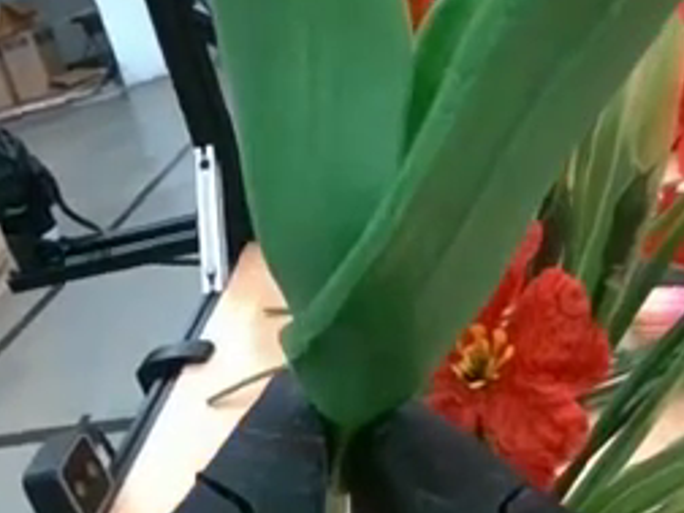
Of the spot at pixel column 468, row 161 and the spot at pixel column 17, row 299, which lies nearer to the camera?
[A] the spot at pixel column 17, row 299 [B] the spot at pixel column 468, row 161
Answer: [B]
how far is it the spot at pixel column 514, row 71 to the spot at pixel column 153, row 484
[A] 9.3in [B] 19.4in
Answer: [B]
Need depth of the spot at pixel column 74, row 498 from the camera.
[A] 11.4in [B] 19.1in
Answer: [B]
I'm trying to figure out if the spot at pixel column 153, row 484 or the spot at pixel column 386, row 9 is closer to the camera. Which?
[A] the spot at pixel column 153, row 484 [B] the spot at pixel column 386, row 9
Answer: [B]
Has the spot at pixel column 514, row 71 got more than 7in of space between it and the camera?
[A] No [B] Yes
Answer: [A]
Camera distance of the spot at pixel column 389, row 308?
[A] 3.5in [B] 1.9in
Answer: [A]
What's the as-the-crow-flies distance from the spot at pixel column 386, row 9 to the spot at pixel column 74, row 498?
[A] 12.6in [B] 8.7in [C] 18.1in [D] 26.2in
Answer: [C]
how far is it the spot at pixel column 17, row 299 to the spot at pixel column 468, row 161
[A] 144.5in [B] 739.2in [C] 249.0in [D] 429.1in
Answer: [A]
